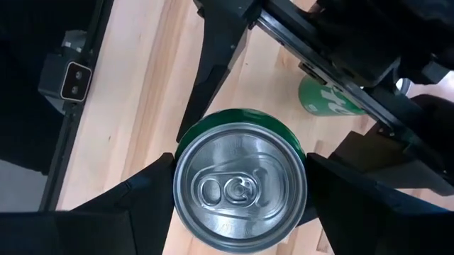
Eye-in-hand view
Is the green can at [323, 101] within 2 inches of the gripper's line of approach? No
